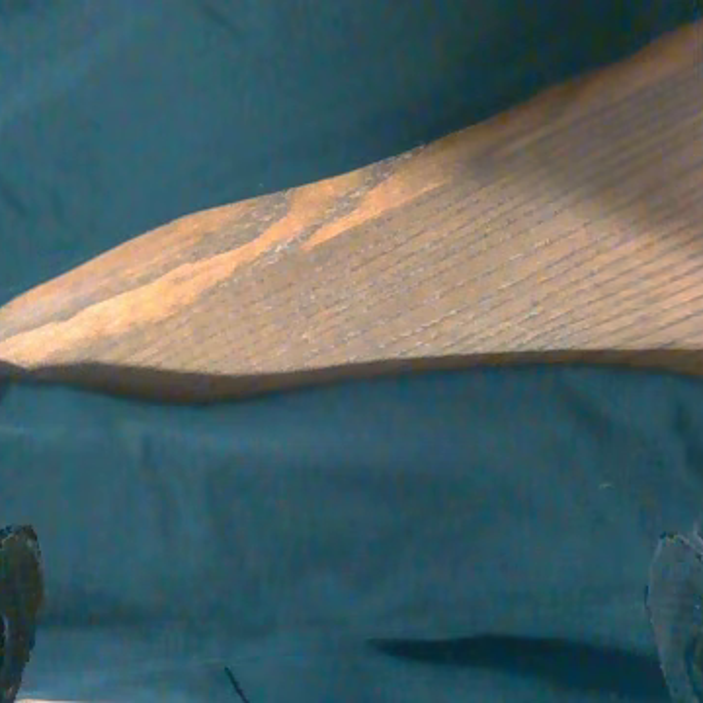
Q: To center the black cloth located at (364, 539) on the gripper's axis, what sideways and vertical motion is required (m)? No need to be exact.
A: Right: 0.01 meters, down: 0.09 meters.
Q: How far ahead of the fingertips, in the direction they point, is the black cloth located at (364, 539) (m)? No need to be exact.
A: 0.11 meters.
